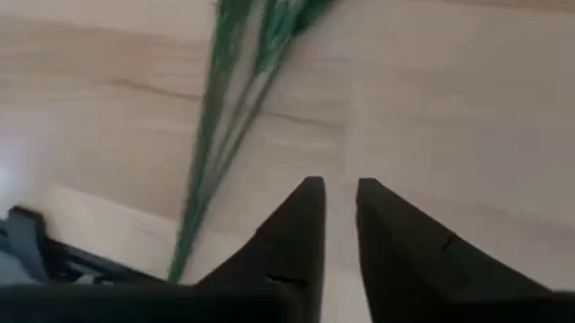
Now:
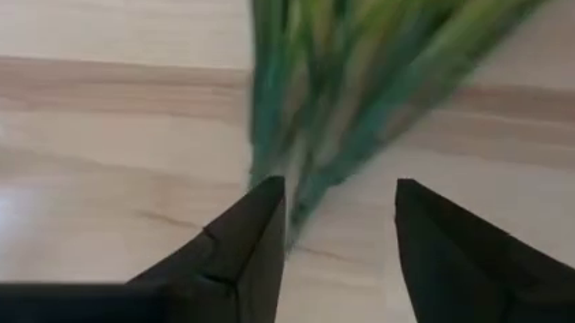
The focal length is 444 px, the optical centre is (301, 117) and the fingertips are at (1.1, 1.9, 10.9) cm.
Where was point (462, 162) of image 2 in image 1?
[423, 5]
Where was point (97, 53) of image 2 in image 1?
out of view
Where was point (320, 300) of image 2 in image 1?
[285, 167]
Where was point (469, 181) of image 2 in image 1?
[429, 26]
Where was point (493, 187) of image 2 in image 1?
[453, 31]
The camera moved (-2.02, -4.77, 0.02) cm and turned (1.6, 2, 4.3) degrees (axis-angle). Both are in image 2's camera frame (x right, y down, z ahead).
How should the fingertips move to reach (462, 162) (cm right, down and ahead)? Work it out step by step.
In image 1: (423, 5)
Lens distortion: small
Corrected for the turn = (423, 5) rotated by (-1.6, -2, -4.3) degrees = (398, 11)
Disparity in y = 11 - 162 = -151 px
Pixels from centre = 11 - 117 = -106 px
Depth = (focal length · move down - pixels from centre · move ahead) / disparity = (444 · (-4.77) - (-106) · 0.02) / (-151) = (-2117.88 - (-2.12)) / (-151) = -2115.76 / (-151) = 14.0 cm
Right of the camera = (x - centre x) · depth / focal length = (462 - 301) · 14.0 / 444 = 5.1 cm
Down from the camera = (y - centre y) · depth / focal length = (162 - 117) · 14.0 / 444 = 1.4 cm
From the fingertips = (right, down, depth) - fingertips = (5.1, 1.4, 14.0) - (1.1, 1.9, 10.9) = (4.0, -0.5, 3.1) cm
Between the fingers? no
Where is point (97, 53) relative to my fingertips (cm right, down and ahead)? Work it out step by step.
In image 1: out of view, so can't triangulate
Estimated depth ≈ 17.0 cm
Right of the camera = (x - centre x) · depth / focal length = (97 - 301) · 17.0 / 444 = -7.8 cm
Down from the camera = (y - centre y) · depth / focal length = (53 - 117) · 17.0 / 444 = -2.5 cm
From the fingertips = (right, down, depth) - fingertips = (-7.8, -2.5, 17.0) - (1.1, 1.9, 10.9) = (-8.9, -4.4, 6.1) cm
Between the fingers? no
